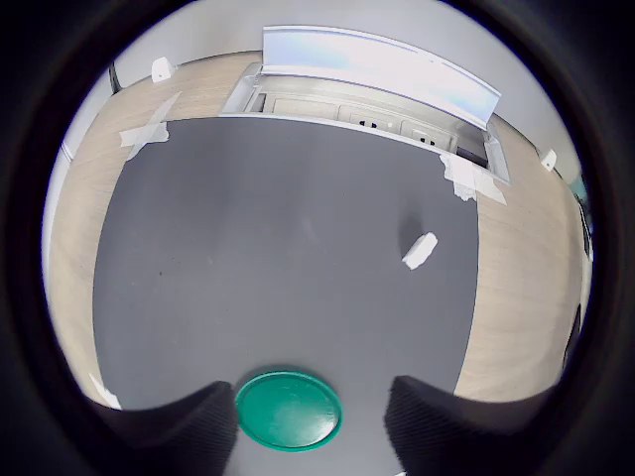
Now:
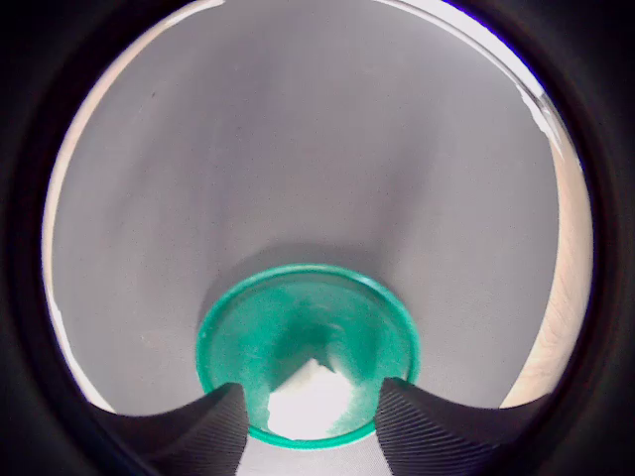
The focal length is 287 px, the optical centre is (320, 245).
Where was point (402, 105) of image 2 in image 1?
[311, 275]
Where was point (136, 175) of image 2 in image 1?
[175, 332]
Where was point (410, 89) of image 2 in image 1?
[316, 258]
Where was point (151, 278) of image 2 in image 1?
[203, 382]
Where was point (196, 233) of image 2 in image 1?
[222, 362]
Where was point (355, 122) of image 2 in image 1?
[284, 298]
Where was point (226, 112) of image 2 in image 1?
[216, 299]
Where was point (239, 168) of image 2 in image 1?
[233, 332]
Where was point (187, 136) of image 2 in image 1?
[199, 313]
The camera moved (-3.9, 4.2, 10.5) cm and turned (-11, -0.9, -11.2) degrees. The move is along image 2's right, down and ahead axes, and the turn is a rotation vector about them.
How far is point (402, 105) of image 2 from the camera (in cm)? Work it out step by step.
Same point in image 1: (311, 275)
Lens distortion: too large to triangulate
Depth ≈ 10.2 cm
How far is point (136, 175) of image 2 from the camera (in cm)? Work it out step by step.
Same point in image 1: (175, 332)
Lens distortion: too large to triangulate
Depth ≈ 9.3 cm
